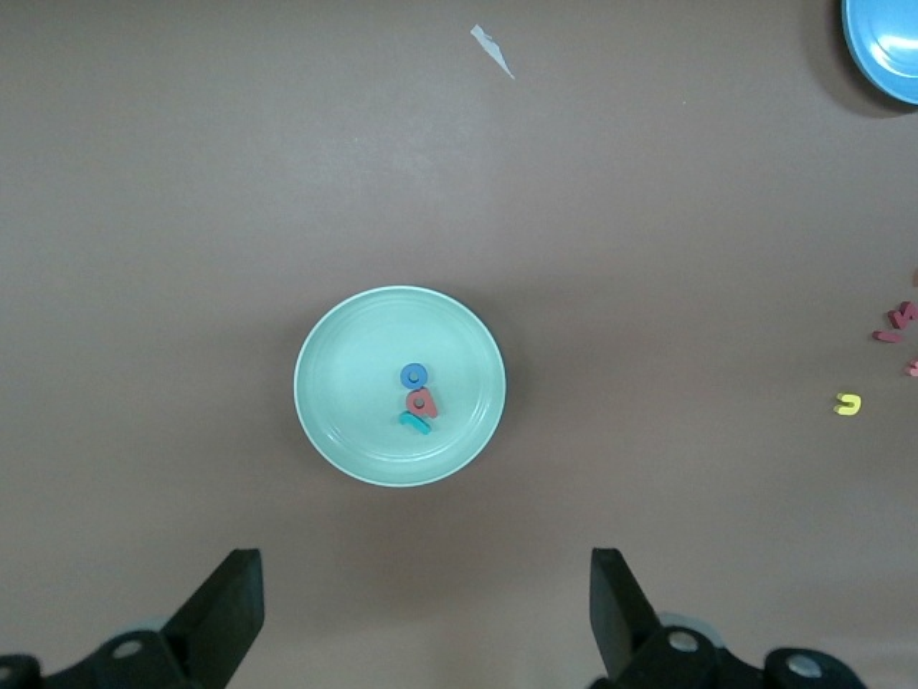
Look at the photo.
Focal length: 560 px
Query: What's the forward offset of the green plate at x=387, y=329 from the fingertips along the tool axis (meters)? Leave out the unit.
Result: 0.372
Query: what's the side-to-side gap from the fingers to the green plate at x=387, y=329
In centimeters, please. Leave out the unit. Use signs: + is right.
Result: -6.2
